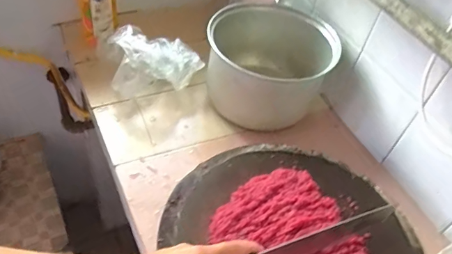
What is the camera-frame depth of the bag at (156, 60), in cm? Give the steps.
Opposite edges: (118, 65), (204, 65)
Physical span parallel to the image plane ≈ 16.9 cm
Apparent span = 204 - 118 = 86 px
Focal length ≈ 410 px
Depth = focal length × physical span / apparent span = 410 × 16.9 / 86 = 80.6 cm
